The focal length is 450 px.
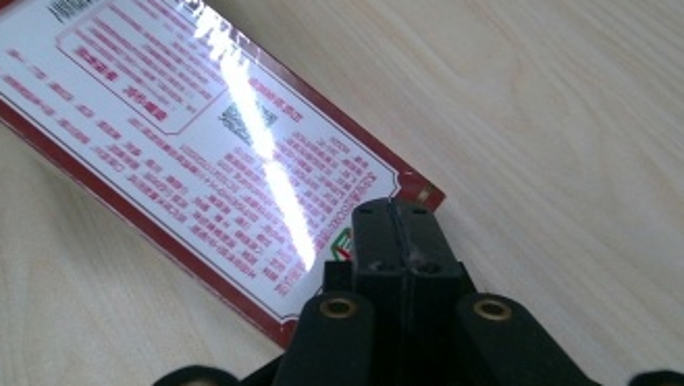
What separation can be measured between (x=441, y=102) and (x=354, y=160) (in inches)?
2.75

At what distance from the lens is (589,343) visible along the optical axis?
0.125 meters

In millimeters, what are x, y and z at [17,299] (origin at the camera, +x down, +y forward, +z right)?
(34, 143, -104)

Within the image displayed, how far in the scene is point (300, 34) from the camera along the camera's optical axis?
0.189 meters

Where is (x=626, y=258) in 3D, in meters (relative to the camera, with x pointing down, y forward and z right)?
(0.020, 0.135, 0.086)

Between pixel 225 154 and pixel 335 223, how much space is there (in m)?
0.033

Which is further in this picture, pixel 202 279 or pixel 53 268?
pixel 53 268

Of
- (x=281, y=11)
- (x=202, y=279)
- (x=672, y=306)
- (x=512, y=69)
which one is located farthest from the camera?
(x=281, y=11)

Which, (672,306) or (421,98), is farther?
(421,98)

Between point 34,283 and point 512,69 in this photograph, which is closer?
point 34,283

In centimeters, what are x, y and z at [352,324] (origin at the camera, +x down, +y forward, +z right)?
(1.9, 6.4, 0.1)

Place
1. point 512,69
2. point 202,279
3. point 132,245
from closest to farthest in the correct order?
point 202,279, point 132,245, point 512,69

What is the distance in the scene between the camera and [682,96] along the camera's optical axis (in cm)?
16.1

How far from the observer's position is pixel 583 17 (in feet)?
0.599

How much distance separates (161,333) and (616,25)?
0.659ft

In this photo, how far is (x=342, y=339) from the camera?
0.061 meters

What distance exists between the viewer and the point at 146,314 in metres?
0.137

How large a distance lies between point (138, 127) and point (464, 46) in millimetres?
127

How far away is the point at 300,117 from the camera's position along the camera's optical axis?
0.122m

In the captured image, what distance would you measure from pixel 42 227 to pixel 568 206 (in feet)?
0.579

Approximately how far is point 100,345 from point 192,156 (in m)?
0.069

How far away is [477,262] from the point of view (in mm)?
138

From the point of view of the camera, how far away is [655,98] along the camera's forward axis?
0.530ft
